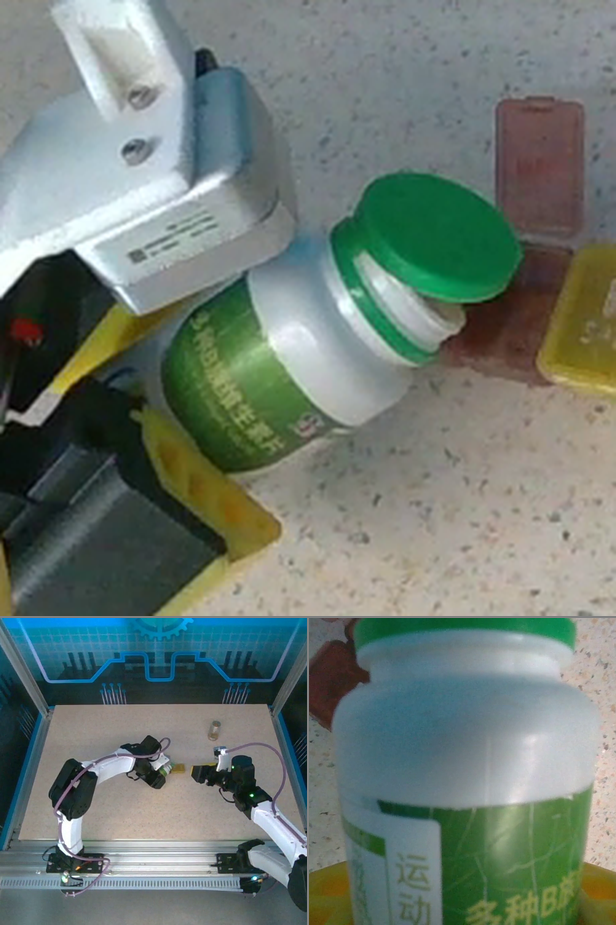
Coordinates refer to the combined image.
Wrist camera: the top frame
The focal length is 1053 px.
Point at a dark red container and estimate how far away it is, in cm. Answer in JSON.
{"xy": [499, 333], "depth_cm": 29.6}
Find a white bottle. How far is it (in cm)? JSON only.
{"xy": [284, 354], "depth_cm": 24.0}
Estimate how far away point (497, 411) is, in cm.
30.4
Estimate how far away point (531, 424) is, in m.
0.296
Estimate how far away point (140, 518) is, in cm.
22.2
